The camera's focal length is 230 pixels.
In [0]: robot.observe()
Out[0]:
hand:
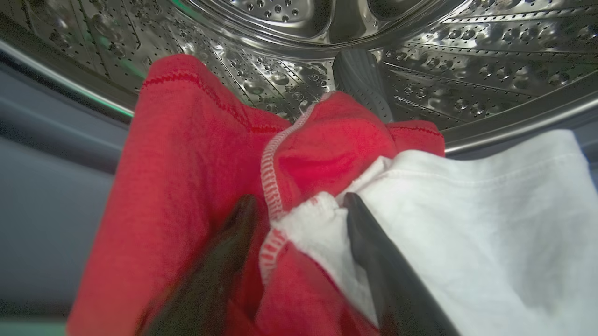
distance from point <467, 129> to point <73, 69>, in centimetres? approximately 20.9 centimetres
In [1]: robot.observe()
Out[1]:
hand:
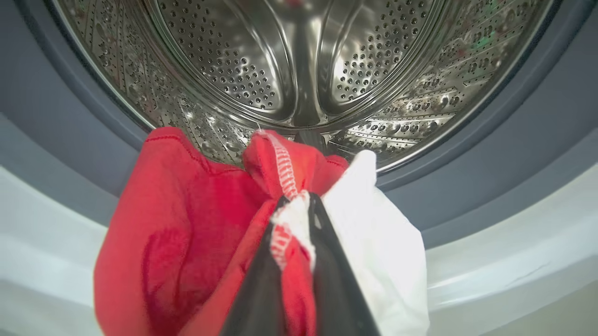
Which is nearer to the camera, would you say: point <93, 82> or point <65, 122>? point <65, 122>
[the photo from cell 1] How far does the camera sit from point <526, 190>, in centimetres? approximately 12.4 centimetres
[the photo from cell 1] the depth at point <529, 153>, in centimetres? approximately 12.7 centimetres
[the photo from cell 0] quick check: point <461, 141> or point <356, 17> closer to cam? point <461, 141>
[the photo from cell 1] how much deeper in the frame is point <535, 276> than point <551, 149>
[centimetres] approximately 4.9 centimetres
